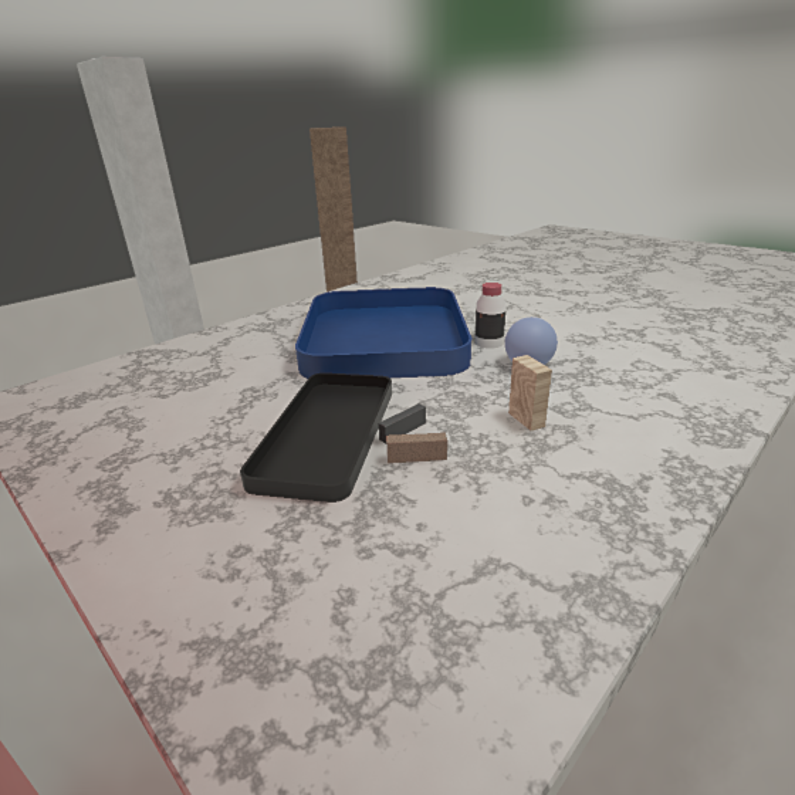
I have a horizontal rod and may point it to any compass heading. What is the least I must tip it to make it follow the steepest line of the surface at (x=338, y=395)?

0 degrees

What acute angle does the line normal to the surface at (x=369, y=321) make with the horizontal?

90 degrees

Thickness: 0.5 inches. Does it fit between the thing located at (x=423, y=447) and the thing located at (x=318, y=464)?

yes

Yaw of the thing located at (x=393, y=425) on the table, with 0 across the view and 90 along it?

42 degrees

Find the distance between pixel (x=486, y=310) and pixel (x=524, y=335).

4.1 inches

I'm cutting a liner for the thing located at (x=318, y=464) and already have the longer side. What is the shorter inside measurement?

4.2 inches

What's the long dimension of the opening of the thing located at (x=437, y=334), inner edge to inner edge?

11.6 inches

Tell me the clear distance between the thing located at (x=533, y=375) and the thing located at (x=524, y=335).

3.7 inches

